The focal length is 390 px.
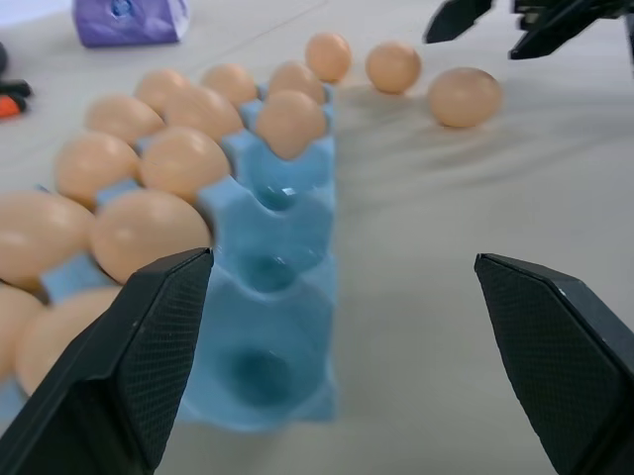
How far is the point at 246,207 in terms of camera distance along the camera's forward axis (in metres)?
0.171

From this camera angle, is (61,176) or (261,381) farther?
(61,176)

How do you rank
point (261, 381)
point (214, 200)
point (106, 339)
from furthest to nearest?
point (214, 200), point (261, 381), point (106, 339)

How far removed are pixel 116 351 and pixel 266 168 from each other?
163 mm

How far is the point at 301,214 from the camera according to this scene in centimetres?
17.5

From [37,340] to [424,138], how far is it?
24.5 cm

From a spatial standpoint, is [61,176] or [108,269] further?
[61,176]

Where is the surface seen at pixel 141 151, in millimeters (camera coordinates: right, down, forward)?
(-92, -46, 202)

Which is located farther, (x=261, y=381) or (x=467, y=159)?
(x=467, y=159)

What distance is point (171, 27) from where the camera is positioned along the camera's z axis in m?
0.466

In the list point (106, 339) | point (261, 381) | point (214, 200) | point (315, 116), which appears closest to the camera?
point (106, 339)

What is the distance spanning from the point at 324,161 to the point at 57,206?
123 millimetres

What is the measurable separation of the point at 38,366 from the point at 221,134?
5.55 inches

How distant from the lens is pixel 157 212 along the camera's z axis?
0.143 metres

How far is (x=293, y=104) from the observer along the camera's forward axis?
0.219 meters

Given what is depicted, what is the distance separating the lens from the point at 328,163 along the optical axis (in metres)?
0.206

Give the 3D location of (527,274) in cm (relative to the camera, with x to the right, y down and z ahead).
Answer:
(4.4, 0.8, 8.1)

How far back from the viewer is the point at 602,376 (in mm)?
60

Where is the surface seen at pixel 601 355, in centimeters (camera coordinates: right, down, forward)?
(4.5, 1.8, 6.0)

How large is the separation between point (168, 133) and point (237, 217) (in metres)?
0.053

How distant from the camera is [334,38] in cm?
33.7

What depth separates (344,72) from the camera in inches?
13.74

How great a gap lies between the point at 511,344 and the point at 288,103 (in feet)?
0.582
